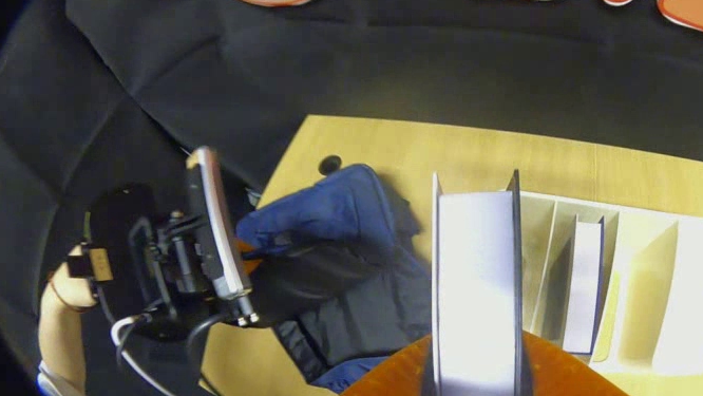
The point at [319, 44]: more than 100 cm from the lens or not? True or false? false
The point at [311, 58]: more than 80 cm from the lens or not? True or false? false
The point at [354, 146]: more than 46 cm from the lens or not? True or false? true
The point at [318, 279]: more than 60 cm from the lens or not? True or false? false
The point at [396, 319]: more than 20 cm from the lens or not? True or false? true
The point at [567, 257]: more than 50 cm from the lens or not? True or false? false
